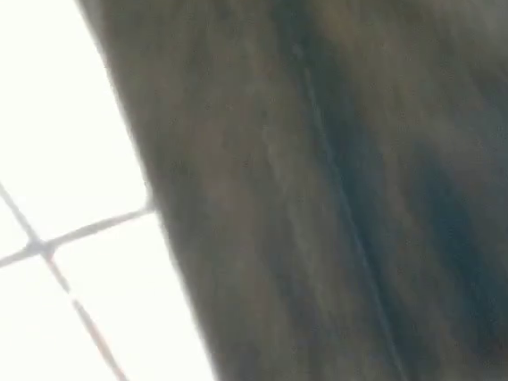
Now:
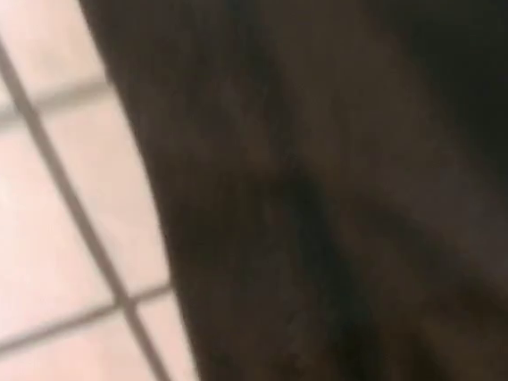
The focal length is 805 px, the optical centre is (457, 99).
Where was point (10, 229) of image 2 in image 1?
out of view
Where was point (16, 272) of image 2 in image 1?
out of view
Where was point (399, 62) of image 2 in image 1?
out of view
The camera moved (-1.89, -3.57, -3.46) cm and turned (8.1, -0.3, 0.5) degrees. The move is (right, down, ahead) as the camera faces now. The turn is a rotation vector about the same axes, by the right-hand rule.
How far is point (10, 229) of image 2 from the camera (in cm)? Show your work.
In image 1: out of view, so can't triangulate
Depth by eye: about 13.4 cm
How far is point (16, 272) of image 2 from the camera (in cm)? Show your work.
In image 1: out of view, so can't triangulate
Depth by eye: about 13.6 cm
